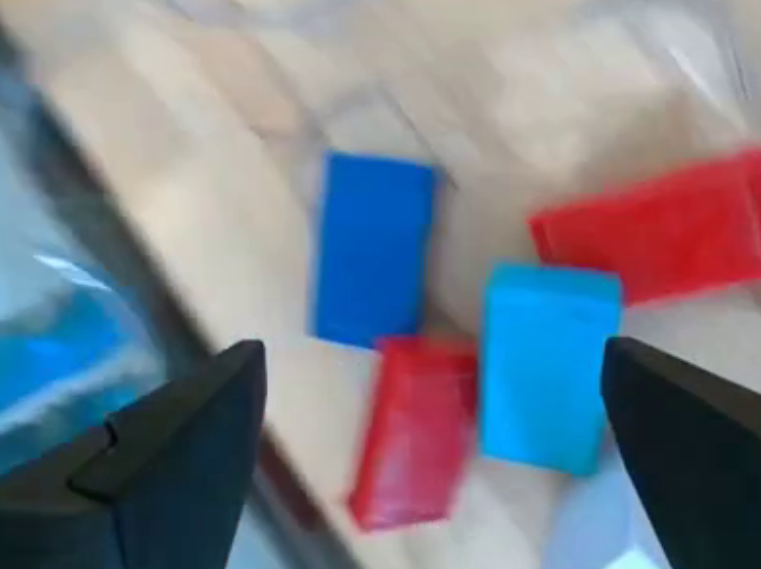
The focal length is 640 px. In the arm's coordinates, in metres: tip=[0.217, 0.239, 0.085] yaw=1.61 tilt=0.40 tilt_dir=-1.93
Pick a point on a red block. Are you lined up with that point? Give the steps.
Red block: pixel (685, 232)
Spot straight below the gripper: (513, 281)
Error right in the picture ≈ 0.042 m
Error up in the picture ≈ 0.013 m
Picture right, in the arm's axes = (cos(yaw), sin(yaw)) = (cos(1.61), sin(1.61)) = (-0.039, 0.999)
Picture up, in the arm's axes = (-sin(yaw), cos(yaw)) = (-0.999, -0.039)
Move = error right · picture right + error up · picture up = 0.042 · (-0.039, 0.999) + 0.013 · (-0.999, -0.039) = (-0.015, 0.041) m
Goal = tip + move = (0.217, 0.239) + (-0.015, 0.041) = (0.202, 0.280) m
Distance to move = √((-0.015)² + 0.041²) = 0.044 m
Lined up (within 0.02 m)? 0.044 ≥ 0.02, so no
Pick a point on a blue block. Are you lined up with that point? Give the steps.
Blue block: pixel (551, 304)
Spot straight below the gripper: (513, 281)
Error right in the picture ≈ 0.010 m
Error up in the picture ≈ -0.005 m
Picture right, in the arm's axes = (cos(yaw), sin(yaw)) = (cos(1.61), sin(1.61)) = (-0.039, 0.999)
Picture up, in the arm's axes = (-sin(yaw), cos(yaw)) = (-0.999, -0.039)
Move = error right · picture right + error up · picture up = 0.010 · (-0.039, 0.999) + (-0.005) · (-0.999, -0.039) = (0.005, 0.010) m
Goal = tip + move = (0.217, 0.239) + (0.005, 0.010) = (0.222, 0.249) m
Distance to move = √(0.005² + 0.010²) = 0.011 m
Lined up (within 0.02 m)? 0.011 < 0.02, so yes
